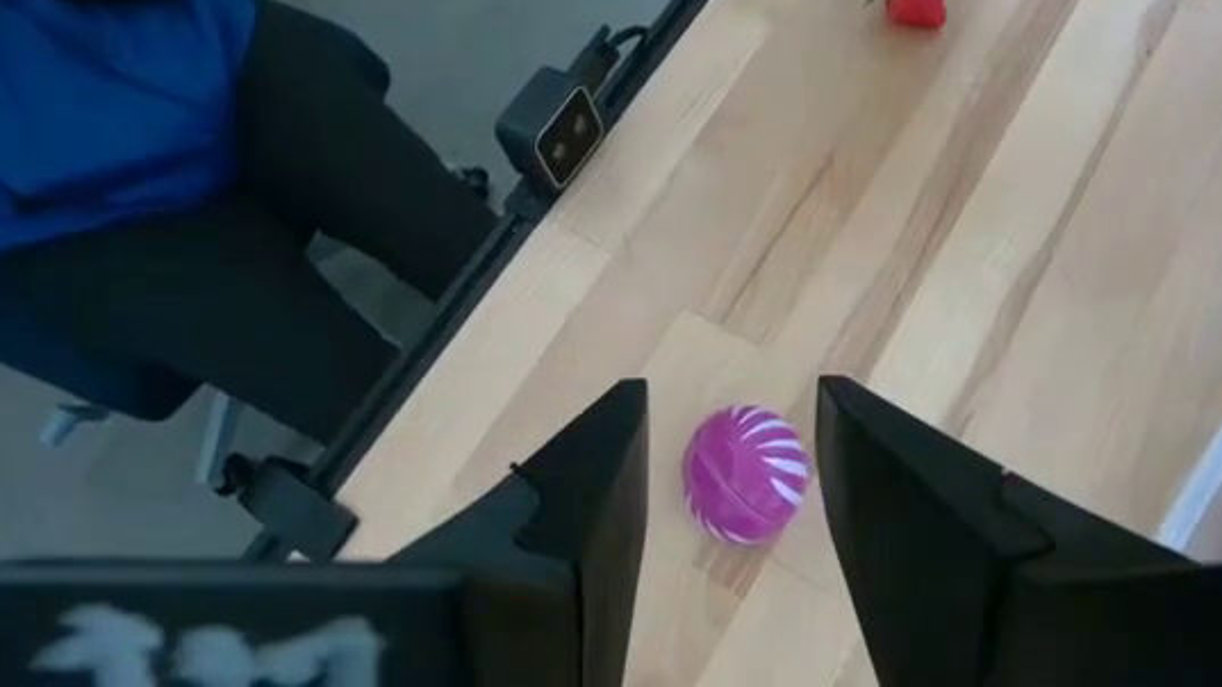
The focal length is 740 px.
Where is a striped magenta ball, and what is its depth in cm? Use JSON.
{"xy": [745, 476], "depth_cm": 28.7}
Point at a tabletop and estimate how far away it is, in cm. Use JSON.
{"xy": [1020, 210], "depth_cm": 36.6}
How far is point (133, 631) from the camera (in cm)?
3.5
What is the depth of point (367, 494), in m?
0.348
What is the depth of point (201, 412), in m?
1.267
